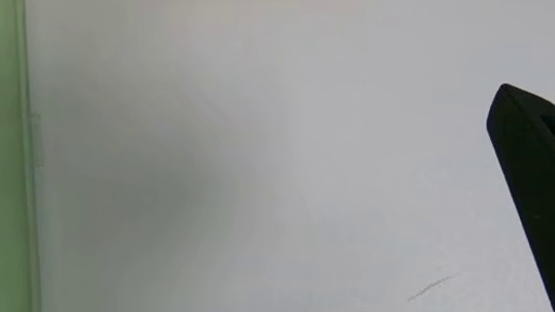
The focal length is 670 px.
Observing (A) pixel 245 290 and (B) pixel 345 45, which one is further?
(B) pixel 345 45

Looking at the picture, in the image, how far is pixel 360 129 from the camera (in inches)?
14.50

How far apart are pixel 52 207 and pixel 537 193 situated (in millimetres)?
304

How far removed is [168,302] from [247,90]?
123 millimetres

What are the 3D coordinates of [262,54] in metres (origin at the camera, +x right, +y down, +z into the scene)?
(-0.009, -0.057, 0.377)

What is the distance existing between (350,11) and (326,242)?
0.13 meters

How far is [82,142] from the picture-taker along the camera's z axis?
1.199ft

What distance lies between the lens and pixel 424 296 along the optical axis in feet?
1.15

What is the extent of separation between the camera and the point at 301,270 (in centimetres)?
35.3

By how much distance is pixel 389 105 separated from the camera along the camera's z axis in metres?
0.37

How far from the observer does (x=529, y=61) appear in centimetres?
37.7

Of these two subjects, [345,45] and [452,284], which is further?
[345,45]

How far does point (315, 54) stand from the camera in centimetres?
37.7

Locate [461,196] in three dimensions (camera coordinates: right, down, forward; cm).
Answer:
(9.2, 2.0, 36.1)

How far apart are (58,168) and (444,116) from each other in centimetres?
21.1

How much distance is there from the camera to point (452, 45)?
0.38 meters

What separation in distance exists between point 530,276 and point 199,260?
164 millimetres

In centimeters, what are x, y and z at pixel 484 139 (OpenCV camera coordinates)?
(10.5, -0.9, 36.8)

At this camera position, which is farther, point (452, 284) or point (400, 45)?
point (400, 45)

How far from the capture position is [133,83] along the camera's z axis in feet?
1.22

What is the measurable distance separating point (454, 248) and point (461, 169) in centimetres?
4.1
